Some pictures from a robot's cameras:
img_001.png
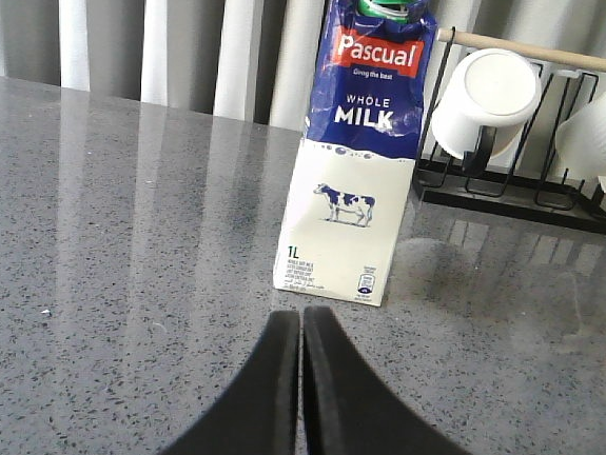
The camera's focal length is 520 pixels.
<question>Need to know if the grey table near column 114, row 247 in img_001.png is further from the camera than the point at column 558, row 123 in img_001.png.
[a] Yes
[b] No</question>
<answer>[b]</answer>
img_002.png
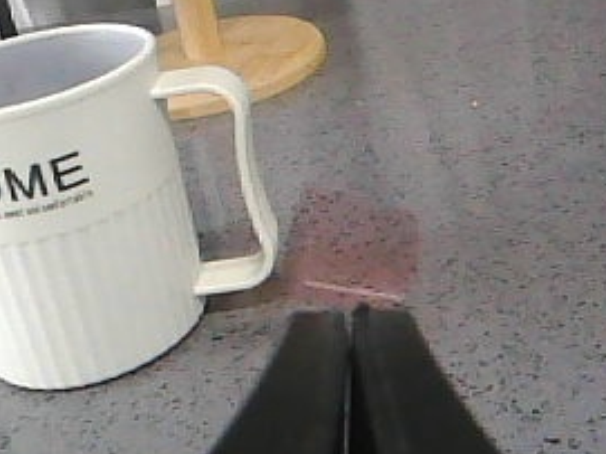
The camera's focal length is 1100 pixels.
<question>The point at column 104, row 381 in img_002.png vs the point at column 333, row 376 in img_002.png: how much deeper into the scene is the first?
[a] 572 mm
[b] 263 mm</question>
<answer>[b]</answer>
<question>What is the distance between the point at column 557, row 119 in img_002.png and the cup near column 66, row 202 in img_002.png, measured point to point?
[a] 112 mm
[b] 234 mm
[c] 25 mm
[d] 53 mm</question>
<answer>[b]</answer>
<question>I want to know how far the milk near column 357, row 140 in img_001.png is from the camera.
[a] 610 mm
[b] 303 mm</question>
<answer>[b]</answer>
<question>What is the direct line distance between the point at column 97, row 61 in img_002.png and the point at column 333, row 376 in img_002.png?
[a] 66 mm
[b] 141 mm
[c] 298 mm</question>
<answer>[c]</answer>
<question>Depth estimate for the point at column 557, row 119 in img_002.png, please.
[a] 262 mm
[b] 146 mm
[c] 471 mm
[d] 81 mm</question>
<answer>[c]</answer>
